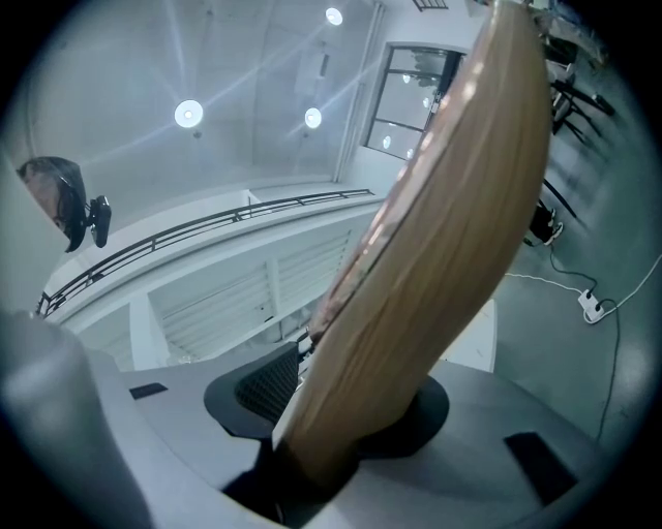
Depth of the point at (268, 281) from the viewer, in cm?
About 236.0 centimeters
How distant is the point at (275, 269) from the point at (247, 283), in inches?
About 18.4 inches
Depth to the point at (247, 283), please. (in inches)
About 81.6 inches
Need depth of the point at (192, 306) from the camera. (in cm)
About 156.4 centimeters
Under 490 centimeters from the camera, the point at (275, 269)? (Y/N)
Y
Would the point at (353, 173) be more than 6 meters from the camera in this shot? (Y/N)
N
